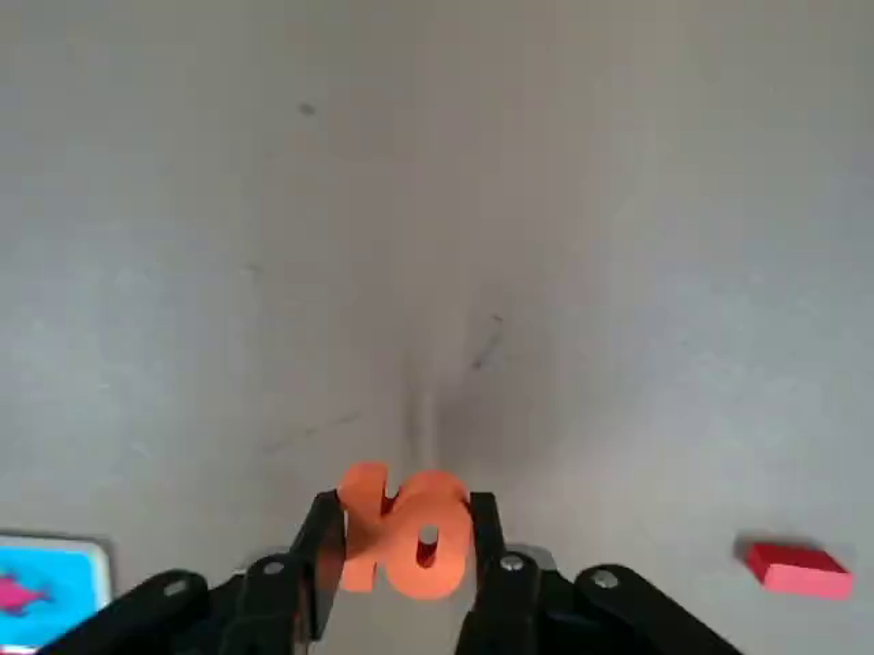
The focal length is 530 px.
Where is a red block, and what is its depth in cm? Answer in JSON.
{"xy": [787, 569], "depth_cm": 19.4}
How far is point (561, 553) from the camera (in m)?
0.205
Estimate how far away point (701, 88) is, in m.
0.167
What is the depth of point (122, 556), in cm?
21.1
